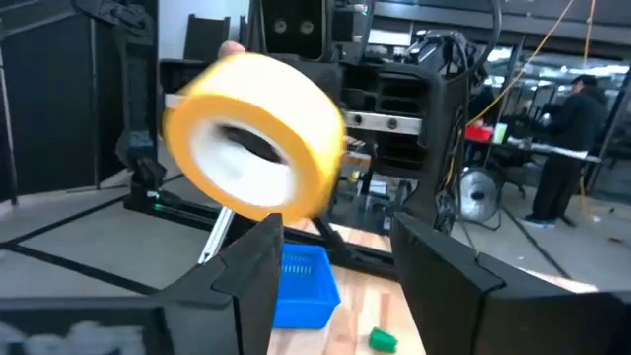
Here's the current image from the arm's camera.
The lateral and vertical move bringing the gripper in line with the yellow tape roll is 2.9 cm left and 4.4 cm up.
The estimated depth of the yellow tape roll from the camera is 9.8 cm.
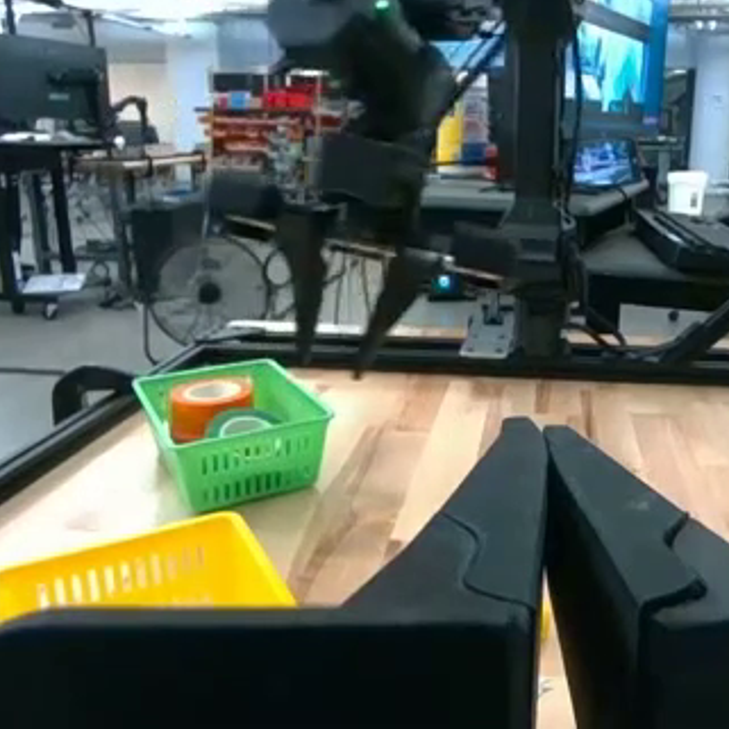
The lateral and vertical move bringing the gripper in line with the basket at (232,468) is 16.6 cm left and 19.1 cm down.
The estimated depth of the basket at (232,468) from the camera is 47.1 cm.
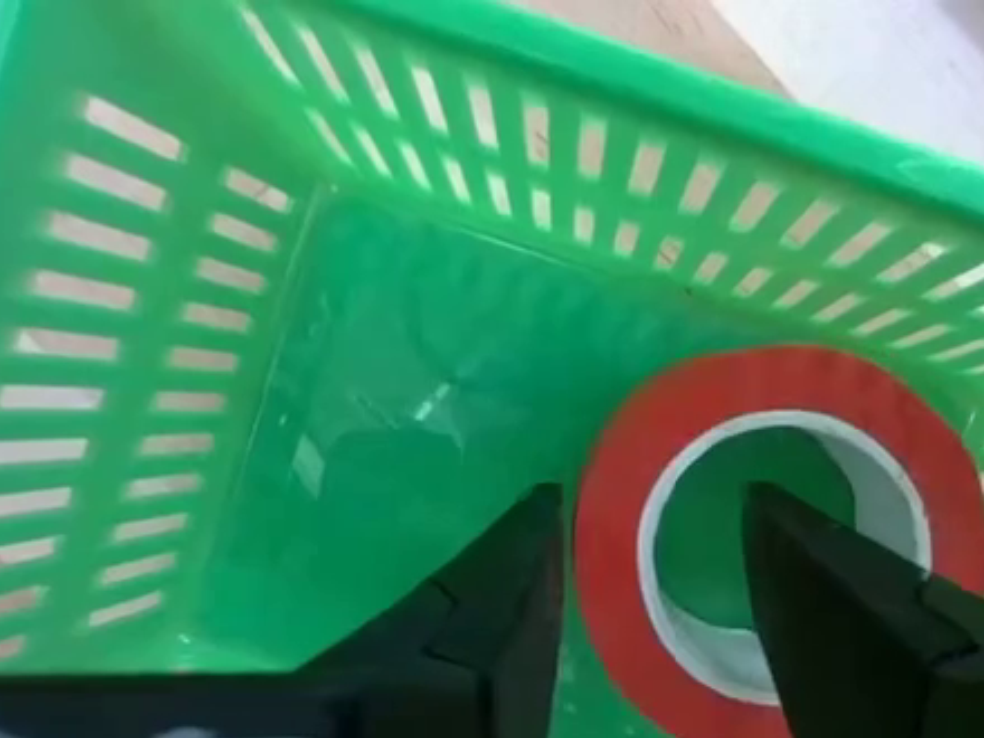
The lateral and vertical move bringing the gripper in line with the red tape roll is 2.1 cm right and 1.9 cm up.
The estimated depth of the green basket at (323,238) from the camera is 13.1 cm.
